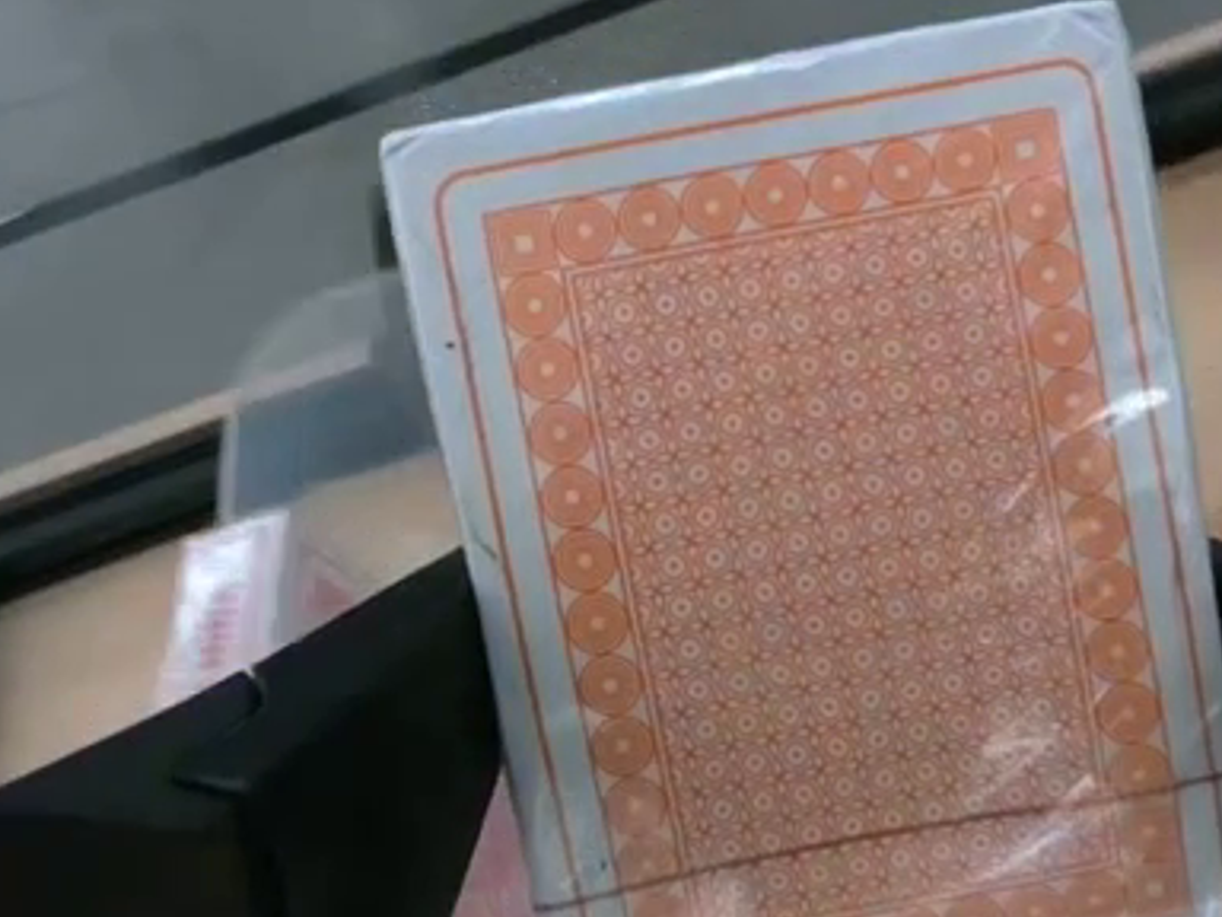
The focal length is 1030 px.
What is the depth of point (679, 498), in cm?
8.9
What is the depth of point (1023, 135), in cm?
9.1
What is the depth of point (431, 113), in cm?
172.3
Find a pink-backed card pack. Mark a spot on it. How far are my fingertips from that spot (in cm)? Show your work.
Where the fingertips would meet: pixel (862, 592), depth ≈ 11.0 cm
Pink-backed card pack: pixel (784, 272), depth ≈ 9.0 cm
Ahead = object depth - fingertip depth = 9.0 - 11.0 = -2.0 cm
Right of the fingertips ≈ -0.9 cm
Down from the fingertips ≈ -3.1 cm
Distance = √(ahead² + right² + down²) = √((-2.0)² + (-0.9)² + (-3.1)²) = 3.8 cm
